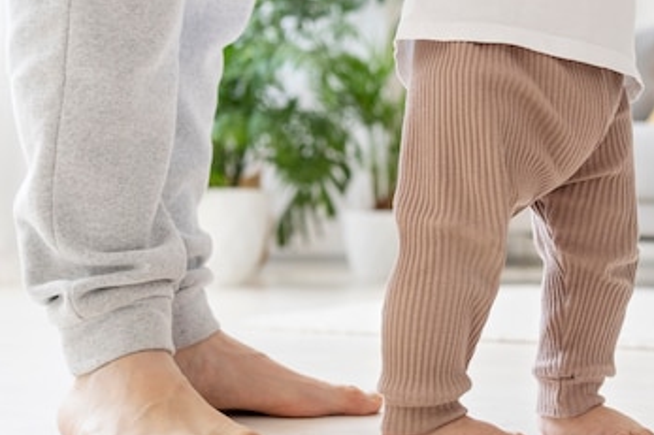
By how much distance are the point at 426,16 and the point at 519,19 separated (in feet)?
0.25

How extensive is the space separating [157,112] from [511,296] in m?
1.93

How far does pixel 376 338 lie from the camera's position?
2.18 metres

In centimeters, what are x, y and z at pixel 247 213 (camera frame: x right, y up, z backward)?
(-22, 1, -363)

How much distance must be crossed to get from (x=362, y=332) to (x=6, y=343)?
1.97 ft

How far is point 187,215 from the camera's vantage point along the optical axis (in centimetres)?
127

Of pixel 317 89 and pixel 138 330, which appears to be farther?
pixel 317 89

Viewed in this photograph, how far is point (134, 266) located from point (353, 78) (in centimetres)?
292

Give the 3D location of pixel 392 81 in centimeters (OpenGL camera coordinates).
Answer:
(24, 49, -458)

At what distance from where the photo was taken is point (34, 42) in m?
1.09

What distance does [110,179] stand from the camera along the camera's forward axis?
1.08m

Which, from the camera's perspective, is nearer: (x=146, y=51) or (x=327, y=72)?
(x=146, y=51)

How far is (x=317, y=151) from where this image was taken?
3.97 m

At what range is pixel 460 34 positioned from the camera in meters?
1.03

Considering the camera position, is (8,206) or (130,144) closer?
(130,144)

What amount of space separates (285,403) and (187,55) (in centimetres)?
36

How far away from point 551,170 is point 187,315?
0.42 metres

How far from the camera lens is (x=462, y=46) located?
1.03 metres

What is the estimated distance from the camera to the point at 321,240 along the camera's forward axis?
470 cm

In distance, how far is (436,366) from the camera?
102 centimetres

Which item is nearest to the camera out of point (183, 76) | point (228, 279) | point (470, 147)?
point (470, 147)

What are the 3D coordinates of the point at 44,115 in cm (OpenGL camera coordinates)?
(-24, 9, -108)

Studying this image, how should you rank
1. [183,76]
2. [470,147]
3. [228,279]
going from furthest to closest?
[228,279] > [183,76] > [470,147]
